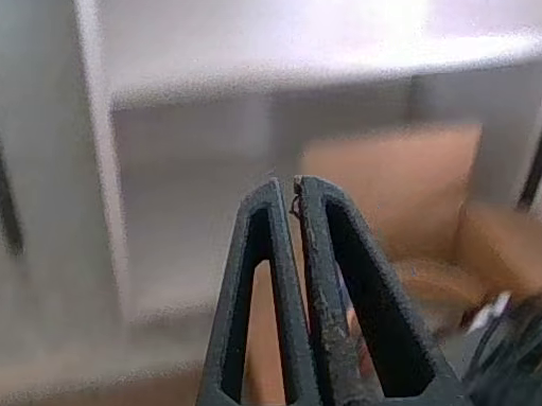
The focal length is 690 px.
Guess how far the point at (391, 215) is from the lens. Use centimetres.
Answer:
79cm
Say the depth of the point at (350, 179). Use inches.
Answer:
30in
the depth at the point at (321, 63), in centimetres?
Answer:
68cm
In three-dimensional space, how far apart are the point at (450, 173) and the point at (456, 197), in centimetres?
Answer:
4cm
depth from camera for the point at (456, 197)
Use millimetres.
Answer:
783mm
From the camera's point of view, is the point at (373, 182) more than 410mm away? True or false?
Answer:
true
